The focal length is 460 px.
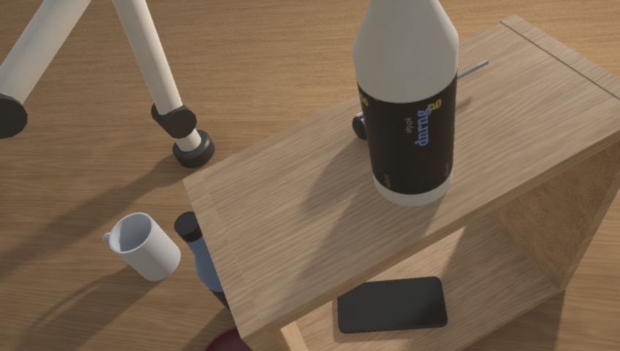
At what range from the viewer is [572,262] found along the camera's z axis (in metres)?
0.523

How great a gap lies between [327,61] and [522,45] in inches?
67.87

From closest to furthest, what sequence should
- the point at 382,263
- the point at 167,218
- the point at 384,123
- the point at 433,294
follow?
the point at 384,123 → the point at 382,263 → the point at 433,294 → the point at 167,218

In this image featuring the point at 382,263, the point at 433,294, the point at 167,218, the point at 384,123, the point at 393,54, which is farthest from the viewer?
the point at 167,218

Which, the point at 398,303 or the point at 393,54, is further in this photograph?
the point at 398,303

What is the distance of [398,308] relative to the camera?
0.604m

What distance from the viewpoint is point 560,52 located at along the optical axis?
15.65 inches

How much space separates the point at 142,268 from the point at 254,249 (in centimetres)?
43.3

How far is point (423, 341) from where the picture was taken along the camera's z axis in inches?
22.81

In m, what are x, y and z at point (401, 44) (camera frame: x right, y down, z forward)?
(0.047, -0.067, 0.234)

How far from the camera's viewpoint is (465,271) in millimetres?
623

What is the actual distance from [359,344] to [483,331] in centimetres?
15.7

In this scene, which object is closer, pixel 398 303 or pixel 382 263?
pixel 382 263

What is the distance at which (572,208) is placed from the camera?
47.4 cm

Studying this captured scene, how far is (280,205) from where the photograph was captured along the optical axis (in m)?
0.362

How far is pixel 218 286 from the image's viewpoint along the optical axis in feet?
1.839

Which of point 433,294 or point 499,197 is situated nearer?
point 499,197

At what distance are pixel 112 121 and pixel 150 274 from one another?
163.4cm

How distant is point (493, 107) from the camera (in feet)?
1.236

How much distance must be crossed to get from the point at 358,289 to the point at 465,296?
5.53 inches

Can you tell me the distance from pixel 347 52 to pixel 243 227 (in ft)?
6.073

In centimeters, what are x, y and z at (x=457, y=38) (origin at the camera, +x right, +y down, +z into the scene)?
(8.0, -7.5, 24.9)

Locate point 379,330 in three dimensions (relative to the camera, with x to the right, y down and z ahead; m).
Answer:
(0.091, 0.201, 0.593)
